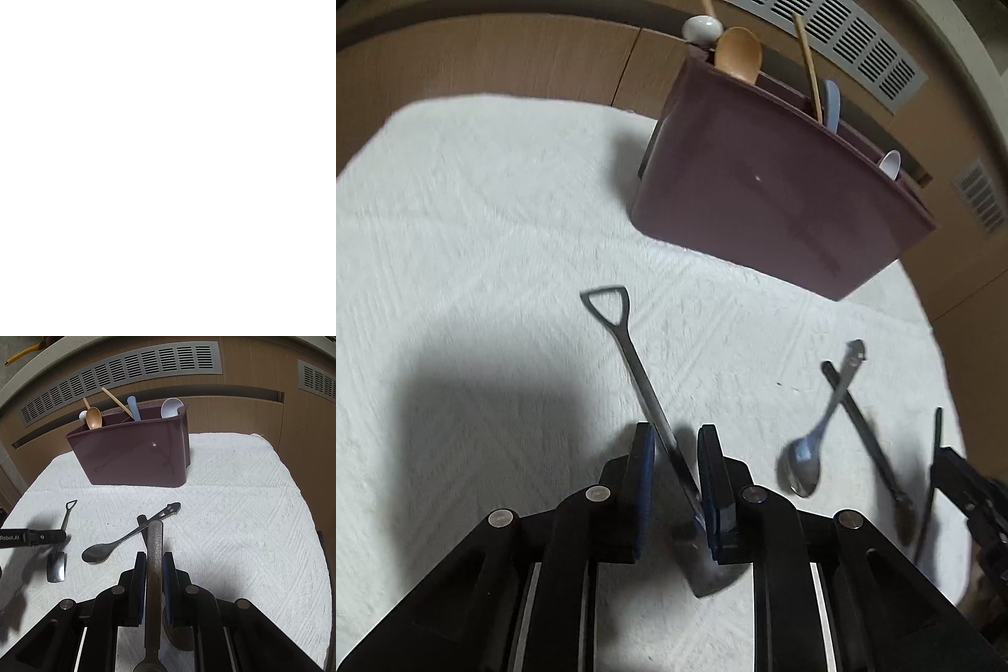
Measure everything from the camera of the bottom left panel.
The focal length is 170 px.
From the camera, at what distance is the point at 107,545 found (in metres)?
0.190

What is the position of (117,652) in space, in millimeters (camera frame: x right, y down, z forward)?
(-42, 133, 102)

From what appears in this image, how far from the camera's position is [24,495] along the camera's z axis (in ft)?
1.047

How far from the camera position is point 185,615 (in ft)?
0.214

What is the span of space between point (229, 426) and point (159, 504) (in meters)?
0.270

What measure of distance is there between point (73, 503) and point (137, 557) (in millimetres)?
208

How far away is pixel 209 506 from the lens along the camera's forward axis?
0.696 ft

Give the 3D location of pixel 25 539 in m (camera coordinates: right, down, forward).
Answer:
(-0.161, 0.039, 0.138)

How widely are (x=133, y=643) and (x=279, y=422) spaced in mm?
485

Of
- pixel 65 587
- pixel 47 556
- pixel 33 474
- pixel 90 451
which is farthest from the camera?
pixel 33 474

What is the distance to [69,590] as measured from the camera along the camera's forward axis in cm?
15.0

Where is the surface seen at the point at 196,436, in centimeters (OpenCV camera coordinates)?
(6.6, -15.4, 35.9)

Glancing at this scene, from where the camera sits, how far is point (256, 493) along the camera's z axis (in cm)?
21.5

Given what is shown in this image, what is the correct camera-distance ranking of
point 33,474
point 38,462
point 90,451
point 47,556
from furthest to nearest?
point 33,474
point 38,462
point 90,451
point 47,556

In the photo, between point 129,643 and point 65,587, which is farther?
point 65,587

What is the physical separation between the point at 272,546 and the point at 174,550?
111mm

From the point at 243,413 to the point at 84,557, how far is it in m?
0.411

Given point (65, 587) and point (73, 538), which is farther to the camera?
point (73, 538)

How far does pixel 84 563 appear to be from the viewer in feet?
0.574

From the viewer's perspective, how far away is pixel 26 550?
0.646 feet

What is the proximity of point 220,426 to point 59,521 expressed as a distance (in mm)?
385

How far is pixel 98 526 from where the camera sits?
0.701 feet
